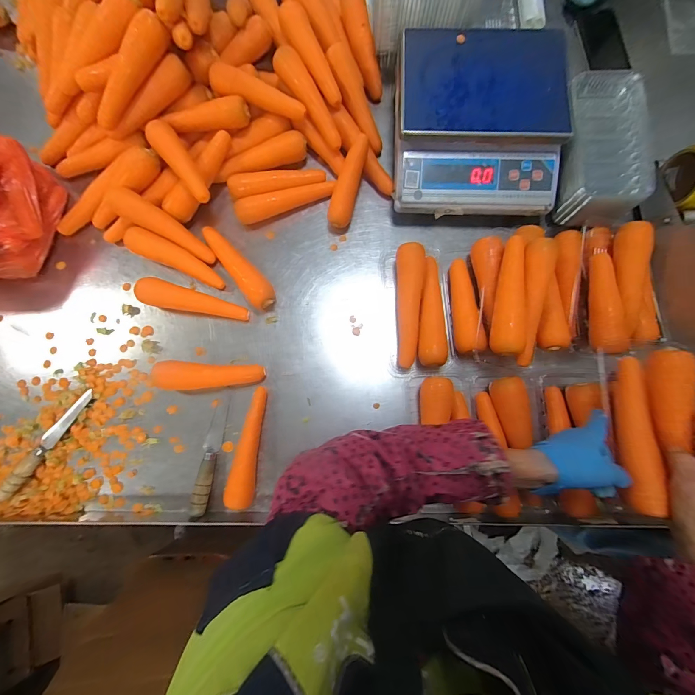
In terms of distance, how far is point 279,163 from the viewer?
0.589m

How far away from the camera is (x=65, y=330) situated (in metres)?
0.562

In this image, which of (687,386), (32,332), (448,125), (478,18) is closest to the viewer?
(687,386)

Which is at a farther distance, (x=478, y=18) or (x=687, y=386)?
(x=478, y=18)

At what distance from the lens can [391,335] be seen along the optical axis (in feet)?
1.829

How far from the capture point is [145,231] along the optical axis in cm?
55.5

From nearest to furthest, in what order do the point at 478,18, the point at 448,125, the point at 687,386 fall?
the point at 687,386, the point at 448,125, the point at 478,18

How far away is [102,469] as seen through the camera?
520 mm

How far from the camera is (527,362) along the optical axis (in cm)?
48.6

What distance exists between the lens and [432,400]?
495 mm

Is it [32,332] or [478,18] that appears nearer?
[32,332]

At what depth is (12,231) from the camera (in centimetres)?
52.7

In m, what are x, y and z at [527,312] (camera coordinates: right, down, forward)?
(0.279, -0.055, 0.480)

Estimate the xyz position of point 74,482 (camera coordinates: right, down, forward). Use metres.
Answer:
(-0.452, 0.223, 0.515)

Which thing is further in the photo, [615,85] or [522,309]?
[615,85]

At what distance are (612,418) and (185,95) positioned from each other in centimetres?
87.0

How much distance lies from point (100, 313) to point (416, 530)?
2.058 ft

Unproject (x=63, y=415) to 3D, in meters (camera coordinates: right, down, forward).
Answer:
(-0.481, 0.116, 0.527)

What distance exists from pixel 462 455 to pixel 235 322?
0.429 meters

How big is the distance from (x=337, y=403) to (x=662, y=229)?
0.643m

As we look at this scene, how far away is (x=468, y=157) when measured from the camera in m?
0.554

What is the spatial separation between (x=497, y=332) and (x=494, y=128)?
0.337m

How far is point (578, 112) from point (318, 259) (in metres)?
0.513
